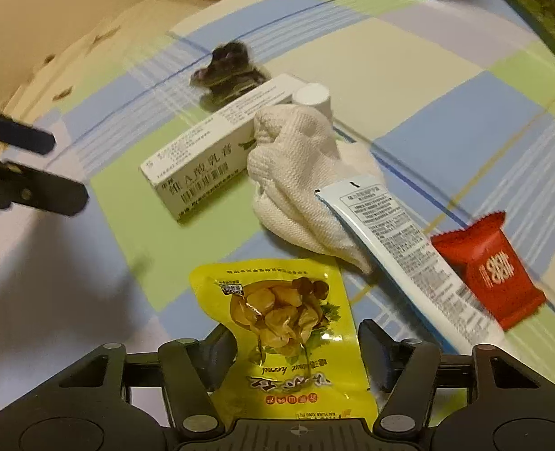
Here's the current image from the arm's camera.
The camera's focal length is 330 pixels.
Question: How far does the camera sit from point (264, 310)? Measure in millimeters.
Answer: ~139 millimeters

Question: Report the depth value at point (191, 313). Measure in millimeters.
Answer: ~182 millimeters

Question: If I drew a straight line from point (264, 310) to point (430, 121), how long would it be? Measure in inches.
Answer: ~7.5 inches

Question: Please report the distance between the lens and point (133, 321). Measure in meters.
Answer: ~0.185 meters

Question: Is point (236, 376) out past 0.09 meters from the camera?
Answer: Yep

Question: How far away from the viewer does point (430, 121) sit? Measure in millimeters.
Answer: ~231 millimeters

